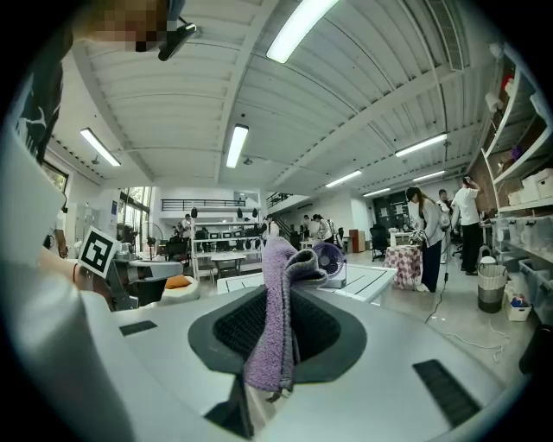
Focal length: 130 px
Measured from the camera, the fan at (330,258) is 0.5m away.
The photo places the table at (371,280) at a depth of 0.5m.
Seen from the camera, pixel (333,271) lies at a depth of 0.5m.
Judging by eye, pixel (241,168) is 3.4m from the camera.
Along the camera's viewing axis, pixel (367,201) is 5.4m out.
